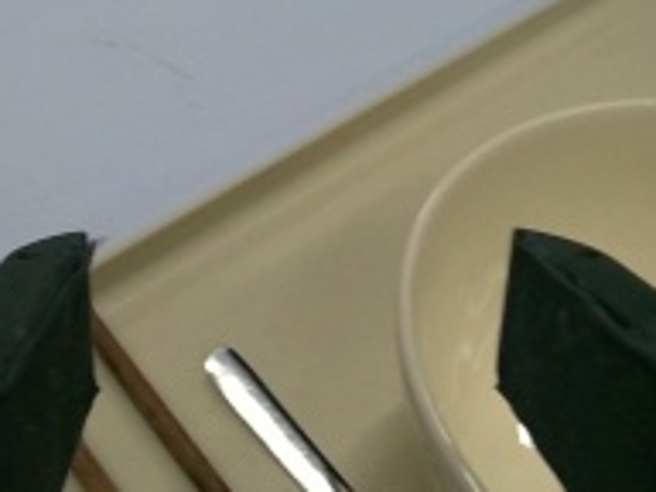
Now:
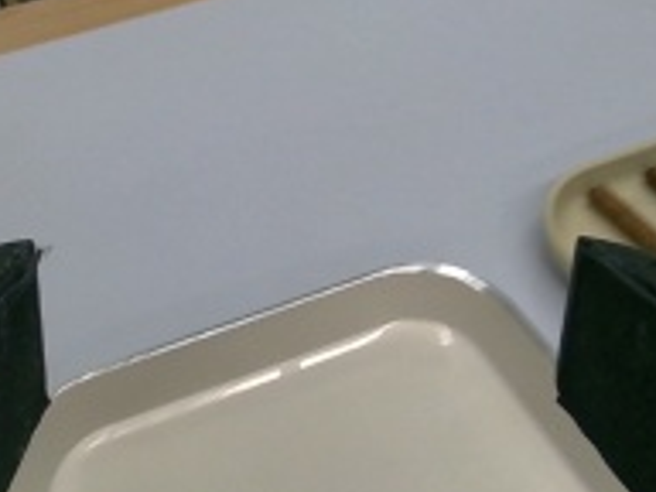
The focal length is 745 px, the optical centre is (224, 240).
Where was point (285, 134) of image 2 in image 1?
out of view
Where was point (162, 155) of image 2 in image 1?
out of view
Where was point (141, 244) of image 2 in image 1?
out of view
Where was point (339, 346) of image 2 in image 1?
out of view
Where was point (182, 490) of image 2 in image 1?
out of view
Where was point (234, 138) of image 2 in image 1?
out of view
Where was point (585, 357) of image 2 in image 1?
on the gripper
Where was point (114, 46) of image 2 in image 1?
out of view
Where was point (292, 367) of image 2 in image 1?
out of view
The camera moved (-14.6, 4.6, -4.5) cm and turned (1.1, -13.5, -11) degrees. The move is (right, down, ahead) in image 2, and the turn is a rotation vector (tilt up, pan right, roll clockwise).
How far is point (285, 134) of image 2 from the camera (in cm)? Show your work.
In image 1: out of view, so can't triangulate
Depth ≈ 30.9 cm
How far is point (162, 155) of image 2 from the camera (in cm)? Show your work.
In image 1: out of view, so can't triangulate
Depth ≈ 30.8 cm
